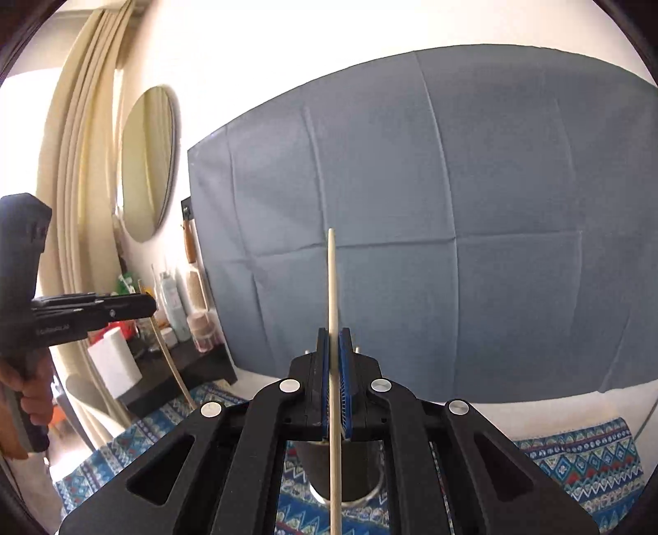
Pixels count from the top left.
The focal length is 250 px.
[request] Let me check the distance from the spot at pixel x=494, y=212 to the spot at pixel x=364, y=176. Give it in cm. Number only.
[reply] 20.0
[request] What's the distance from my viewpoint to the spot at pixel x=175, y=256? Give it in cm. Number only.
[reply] 67.1
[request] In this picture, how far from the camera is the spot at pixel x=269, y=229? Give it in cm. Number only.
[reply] 47.2
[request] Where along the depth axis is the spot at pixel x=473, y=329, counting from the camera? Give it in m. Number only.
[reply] 0.340
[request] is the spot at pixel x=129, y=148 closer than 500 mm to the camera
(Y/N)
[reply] N
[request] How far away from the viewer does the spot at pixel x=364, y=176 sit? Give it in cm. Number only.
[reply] 36.4
